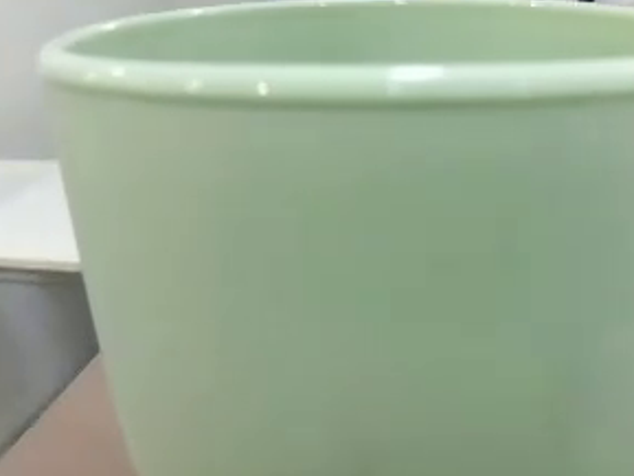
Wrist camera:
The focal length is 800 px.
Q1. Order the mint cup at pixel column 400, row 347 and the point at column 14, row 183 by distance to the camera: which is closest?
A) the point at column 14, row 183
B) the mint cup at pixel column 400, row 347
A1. B)

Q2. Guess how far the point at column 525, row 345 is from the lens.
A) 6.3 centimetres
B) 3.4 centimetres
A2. A)

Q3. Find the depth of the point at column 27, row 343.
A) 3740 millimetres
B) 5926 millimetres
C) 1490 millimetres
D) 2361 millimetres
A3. D)

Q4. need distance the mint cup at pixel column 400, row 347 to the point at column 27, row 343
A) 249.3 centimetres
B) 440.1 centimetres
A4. A)

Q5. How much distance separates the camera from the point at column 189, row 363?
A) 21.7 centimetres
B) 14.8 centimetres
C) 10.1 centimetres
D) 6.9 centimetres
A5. D)

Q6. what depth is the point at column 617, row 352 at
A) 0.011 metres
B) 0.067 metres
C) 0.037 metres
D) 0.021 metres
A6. B)

